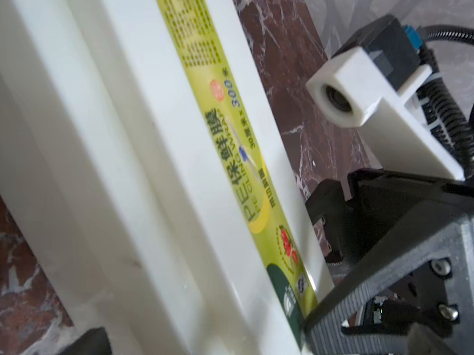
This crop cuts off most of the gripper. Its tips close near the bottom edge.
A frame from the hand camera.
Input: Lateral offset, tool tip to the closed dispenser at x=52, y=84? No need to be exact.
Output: 2in to the left.
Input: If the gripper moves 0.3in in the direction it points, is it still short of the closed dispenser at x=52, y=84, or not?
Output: Yes.
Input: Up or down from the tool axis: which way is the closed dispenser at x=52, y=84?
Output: Up.
